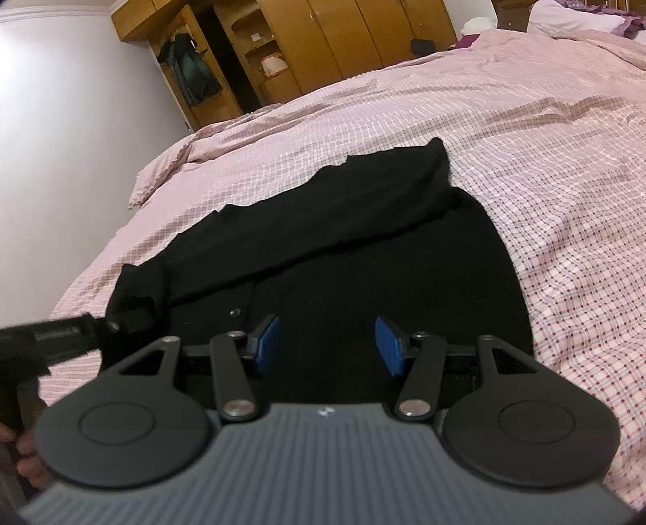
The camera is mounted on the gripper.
Looking through the camera, the soft black garment seen at column 342, row 258 is about 265 mm away.
From where the picture was taken, the bed seen at column 544, row 161 is about 258 mm away.
Between point column 263, row 315 and point column 413, row 49, the lens is nearest to point column 263, row 315.
In terms of distance to the camera, between point column 380, row 15 and point column 94, row 205 the larger belongs to point column 380, row 15.
